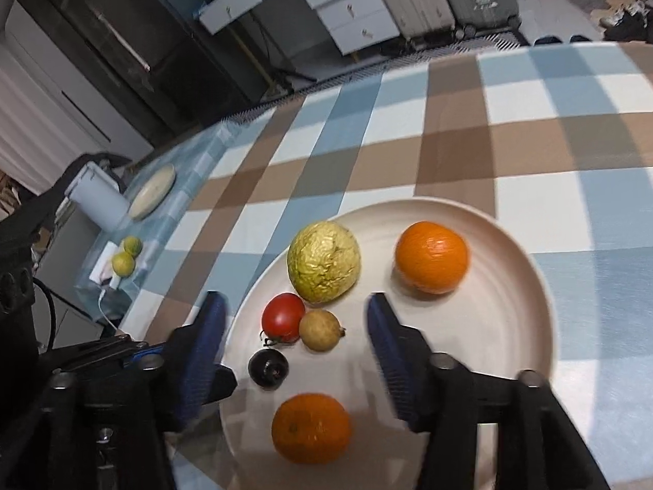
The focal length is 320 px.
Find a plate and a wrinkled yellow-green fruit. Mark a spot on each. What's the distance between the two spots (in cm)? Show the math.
Plate: at (497, 323), depth: about 14.0 cm
Wrinkled yellow-green fruit: at (325, 256), depth: about 18.8 cm
Offset in the image plane: about 9.7 cm
Depth offset = 18.8 - 14.0 = 4.8 cm
Straight-line distance = sqrt(offset in the image plane^2 + depth offset^2) = sqrt(9.7^2 + 4.8^2) = 10.8 cm
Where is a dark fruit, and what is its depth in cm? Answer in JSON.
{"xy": [268, 367], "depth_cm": 18.6}
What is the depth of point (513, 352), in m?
0.12
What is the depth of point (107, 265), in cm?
73.1
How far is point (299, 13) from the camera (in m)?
2.04
